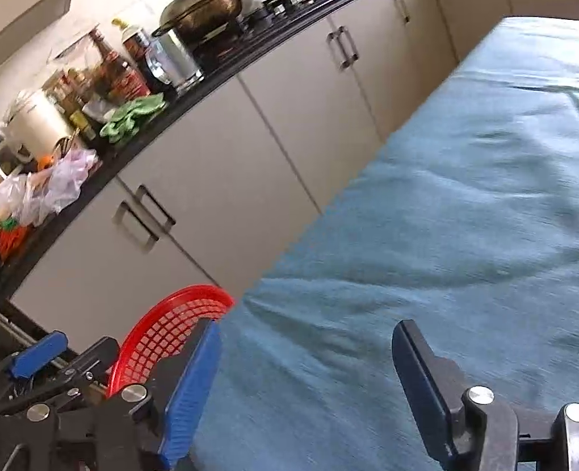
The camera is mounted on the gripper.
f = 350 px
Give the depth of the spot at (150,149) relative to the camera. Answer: 736 mm
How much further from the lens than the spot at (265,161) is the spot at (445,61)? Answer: 445 mm
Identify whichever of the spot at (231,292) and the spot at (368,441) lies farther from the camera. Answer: The spot at (231,292)
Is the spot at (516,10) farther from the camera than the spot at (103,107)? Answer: Yes
